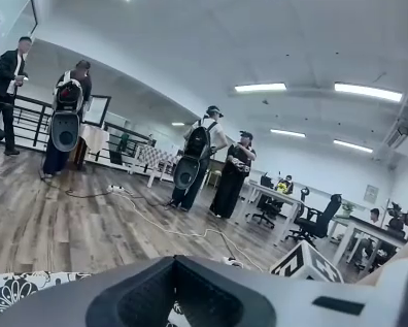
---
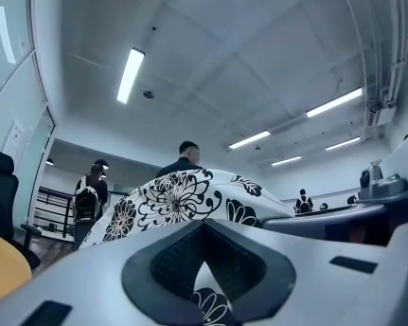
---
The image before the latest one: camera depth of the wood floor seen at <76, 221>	0.84 metres
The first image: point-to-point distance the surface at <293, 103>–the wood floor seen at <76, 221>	5.39 metres
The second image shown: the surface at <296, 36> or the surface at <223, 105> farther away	The surface at <223, 105>
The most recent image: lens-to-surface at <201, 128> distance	4.43 metres
